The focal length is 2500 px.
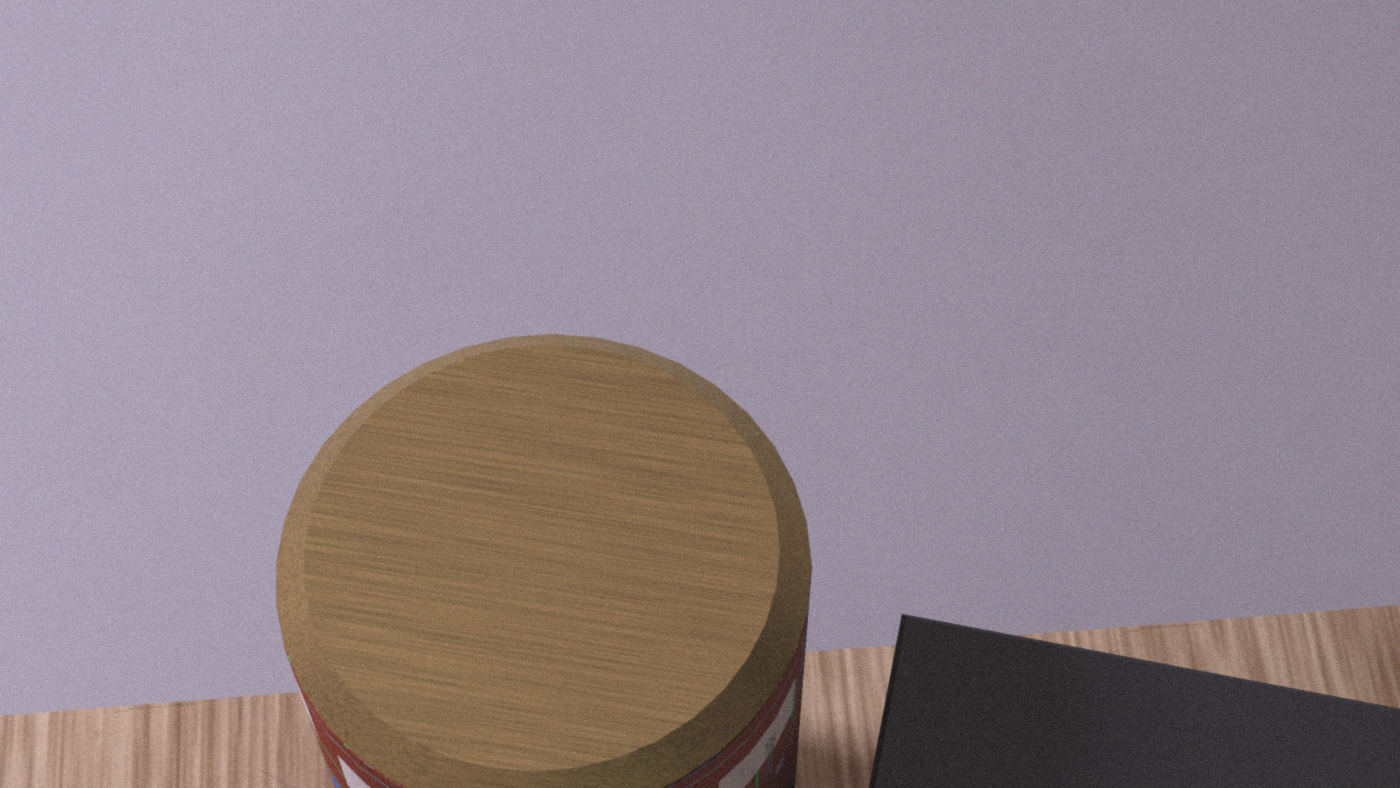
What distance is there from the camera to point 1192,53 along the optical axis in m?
0.49

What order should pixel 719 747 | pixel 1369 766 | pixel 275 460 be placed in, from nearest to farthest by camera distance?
pixel 719 747
pixel 1369 766
pixel 275 460

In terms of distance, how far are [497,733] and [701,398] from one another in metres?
0.05

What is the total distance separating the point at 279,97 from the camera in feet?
1.61

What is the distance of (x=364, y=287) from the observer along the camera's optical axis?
1.537ft

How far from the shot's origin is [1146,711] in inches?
12.77

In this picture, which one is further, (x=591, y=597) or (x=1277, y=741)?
(x=1277, y=741)

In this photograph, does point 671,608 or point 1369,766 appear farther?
point 1369,766

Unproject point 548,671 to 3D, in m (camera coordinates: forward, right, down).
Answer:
(0.296, -0.018, 0.033)

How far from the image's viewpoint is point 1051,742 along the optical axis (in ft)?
1.06

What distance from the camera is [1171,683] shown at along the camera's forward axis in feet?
1.07

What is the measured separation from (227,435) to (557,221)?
7.5 centimetres

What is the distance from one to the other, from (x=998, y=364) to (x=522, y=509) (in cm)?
17.2

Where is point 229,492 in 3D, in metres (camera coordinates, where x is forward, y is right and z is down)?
(0.447, -0.084, 0.018)

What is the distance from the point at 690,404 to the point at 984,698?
55 millimetres

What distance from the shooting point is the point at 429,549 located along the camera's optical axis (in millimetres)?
304

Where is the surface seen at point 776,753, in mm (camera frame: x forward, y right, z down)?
(320, 10, 46)

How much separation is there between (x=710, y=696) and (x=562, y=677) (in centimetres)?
1.8

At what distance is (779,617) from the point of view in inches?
11.85

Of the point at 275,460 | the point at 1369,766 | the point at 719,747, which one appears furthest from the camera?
the point at 275,460

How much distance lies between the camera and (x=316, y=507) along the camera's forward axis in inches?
12.10

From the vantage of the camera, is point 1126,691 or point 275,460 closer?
point 1126,691

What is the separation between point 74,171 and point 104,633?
0.326 feet
